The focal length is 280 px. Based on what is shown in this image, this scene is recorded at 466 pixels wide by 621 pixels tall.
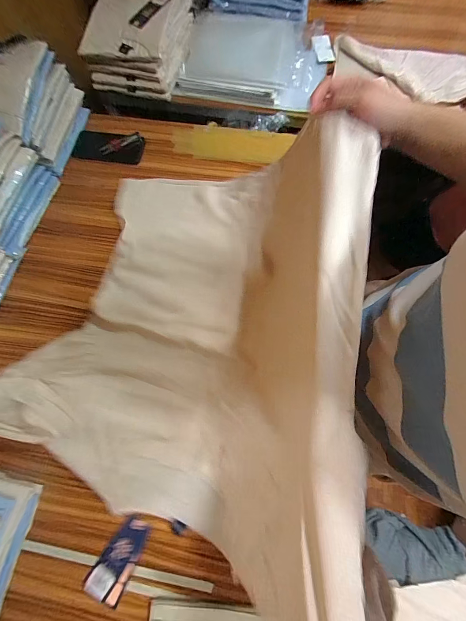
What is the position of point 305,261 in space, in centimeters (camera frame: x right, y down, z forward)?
(12.5, -8.5, 48.1)

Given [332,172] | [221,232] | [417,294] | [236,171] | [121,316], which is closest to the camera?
[417,294]

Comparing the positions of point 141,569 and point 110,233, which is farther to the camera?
point 110,233

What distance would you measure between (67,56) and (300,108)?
0.582 meters

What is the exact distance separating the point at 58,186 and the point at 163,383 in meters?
0.528

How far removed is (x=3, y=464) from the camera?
18.94 inches

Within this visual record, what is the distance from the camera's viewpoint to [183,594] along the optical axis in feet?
1.367

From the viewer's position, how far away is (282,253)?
0.517 m

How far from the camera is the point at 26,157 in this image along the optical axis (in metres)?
0.569

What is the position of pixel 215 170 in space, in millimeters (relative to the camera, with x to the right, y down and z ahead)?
(-43, -339, 670)

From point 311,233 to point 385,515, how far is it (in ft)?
2.589

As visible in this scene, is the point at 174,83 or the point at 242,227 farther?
the point at 174,83

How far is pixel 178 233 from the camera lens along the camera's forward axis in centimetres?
61.3

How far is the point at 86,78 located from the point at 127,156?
0.248 metres

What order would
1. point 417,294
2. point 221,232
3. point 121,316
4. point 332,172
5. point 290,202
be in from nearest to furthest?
1. point 417,294
2. point 332,172
3. point 290,202
4. point 121,316
5. point 221,232

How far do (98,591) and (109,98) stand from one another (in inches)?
41.48

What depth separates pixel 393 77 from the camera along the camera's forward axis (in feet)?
2.342

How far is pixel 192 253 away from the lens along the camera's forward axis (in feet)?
1.960

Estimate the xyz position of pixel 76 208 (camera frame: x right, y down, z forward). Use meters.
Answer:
(-0.361, -0.235, 0.640)

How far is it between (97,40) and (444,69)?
0.841 metres

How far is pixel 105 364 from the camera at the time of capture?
52.7 cm

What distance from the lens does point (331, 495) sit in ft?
0.858
